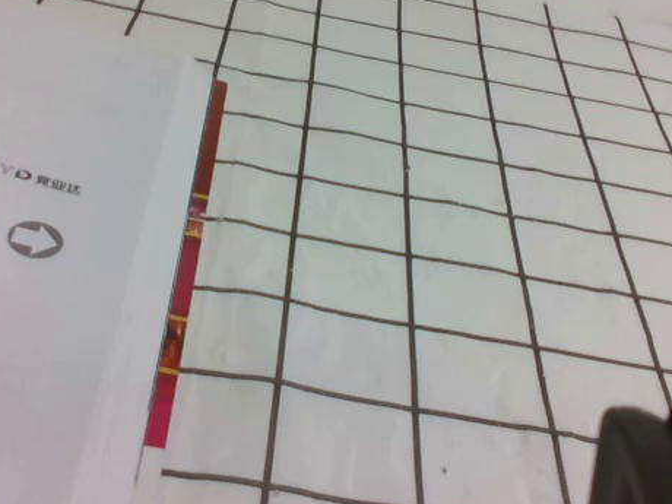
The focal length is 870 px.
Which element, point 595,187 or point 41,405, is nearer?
point 41,405

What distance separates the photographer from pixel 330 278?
1.125ft

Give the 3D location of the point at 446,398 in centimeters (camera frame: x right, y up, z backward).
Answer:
(3.8, -5.1, -30.9)

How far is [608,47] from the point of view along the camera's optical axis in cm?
54.9

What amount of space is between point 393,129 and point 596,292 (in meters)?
0.127

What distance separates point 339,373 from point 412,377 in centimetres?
2.7

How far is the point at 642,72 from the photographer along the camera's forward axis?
1.748ft

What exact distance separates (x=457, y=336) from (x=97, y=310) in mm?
133

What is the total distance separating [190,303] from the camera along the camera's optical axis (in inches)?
12.40

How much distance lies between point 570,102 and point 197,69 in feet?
0.672

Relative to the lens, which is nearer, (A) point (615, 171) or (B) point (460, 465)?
(B) point (460, 465)

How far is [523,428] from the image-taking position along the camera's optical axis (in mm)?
307

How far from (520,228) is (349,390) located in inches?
5.20

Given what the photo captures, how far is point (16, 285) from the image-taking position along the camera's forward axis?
0.287 meters

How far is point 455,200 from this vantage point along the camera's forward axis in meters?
0.398

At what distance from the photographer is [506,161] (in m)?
0.431

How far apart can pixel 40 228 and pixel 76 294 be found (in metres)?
0.036

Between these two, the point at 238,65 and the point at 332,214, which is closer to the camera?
the point at 332,214

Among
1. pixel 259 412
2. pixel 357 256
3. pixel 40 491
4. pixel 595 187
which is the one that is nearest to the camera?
pixel 40 491

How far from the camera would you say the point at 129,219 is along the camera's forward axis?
1.062ft

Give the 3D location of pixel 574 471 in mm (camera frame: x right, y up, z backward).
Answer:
(79, -73, -298)

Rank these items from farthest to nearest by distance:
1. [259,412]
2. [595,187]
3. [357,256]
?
[595,187], [357,256], [259,412]

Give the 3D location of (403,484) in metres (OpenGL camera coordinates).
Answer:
(0.021, -0.073, -0.279)
